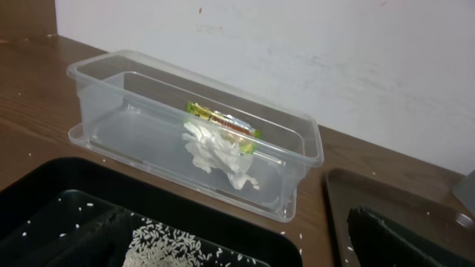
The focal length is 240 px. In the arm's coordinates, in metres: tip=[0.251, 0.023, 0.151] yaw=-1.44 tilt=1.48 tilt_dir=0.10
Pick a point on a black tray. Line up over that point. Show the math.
Black tray: pixel (70, 179)
Where the gripper would land: below the picture
Offset right in the picture: about -0.143 m
Offset up in the picture: about 0.129 m
Picture right, in the arm's axes = (cos(yaw), sin(yaw)) = (cos(-1.44), sin(-1.44)) = (0.130, -0.991)
Picture up, in the arm's axes = (-sin(yaw), cos(yaw)) = (0.991, 0.130)
Move = offset right * picture right + offset up * picture up = -0.143 * (0.130, -0.991) + 0.129 * (0.991, 0.130) = (0.109, 0.158) m
Goal = tip + move = (0.251, 0.023) + (0.109, 0.158) = (0.360, 0.181) m
Distance to move = sqrt(0.109^2 + 0.158^2) = 0.192 m
Already lined up (within 0.02 m)? 0.192 >= 0.02, so no
